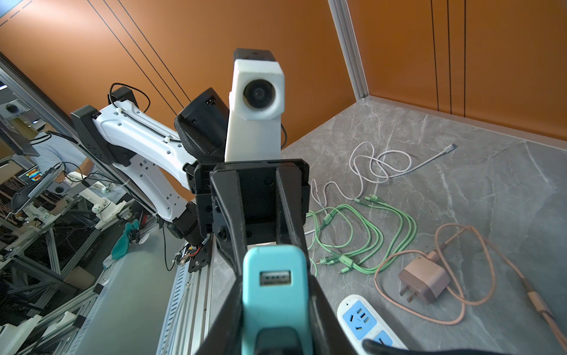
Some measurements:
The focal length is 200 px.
Question: left or right of the gripper, the pink-brown plug at [425, 283]? Answer in a sentence.
Answer: To reach the pink-brown plug at [425, 283], the hand has to go right.

Question: How much farther forward along the approach axis is the pink-brown plug at [425, 283] than the fingertips? Answer in a sentence.
Answer: Depth-wise, along the approach, the pink-brown plug at [425, 283] lies in front of the fingers by 11.5 centimeters.

